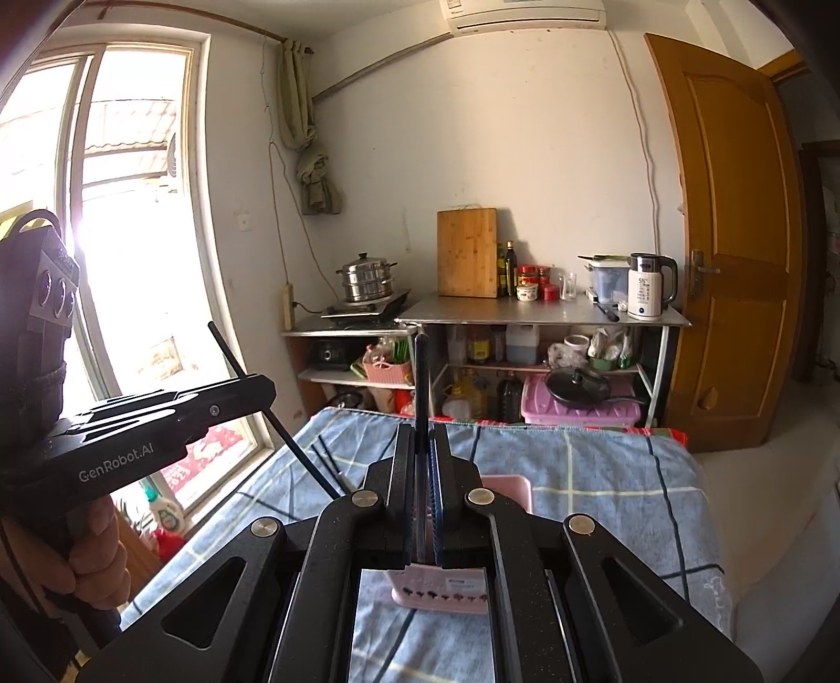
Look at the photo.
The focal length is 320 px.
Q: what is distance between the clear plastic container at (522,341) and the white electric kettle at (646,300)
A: 65.4 centimeters.
